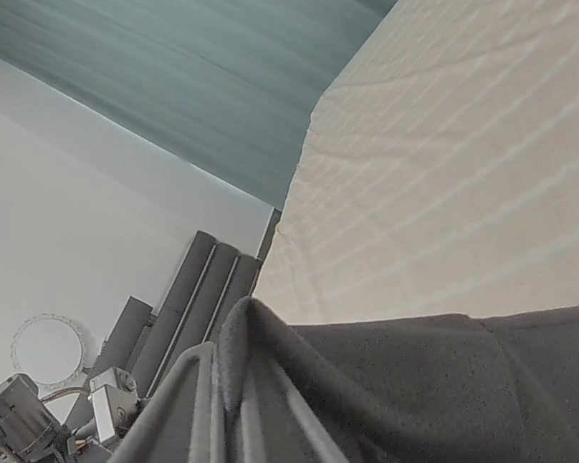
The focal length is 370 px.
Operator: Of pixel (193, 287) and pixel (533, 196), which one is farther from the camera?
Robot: pixel (193, 287)
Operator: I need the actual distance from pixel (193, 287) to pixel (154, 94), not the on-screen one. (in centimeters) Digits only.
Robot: 134
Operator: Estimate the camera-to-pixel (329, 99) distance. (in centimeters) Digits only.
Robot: 146
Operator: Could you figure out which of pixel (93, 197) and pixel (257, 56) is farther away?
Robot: pixel (93, 197)
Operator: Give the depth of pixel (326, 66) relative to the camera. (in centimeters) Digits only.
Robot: 182
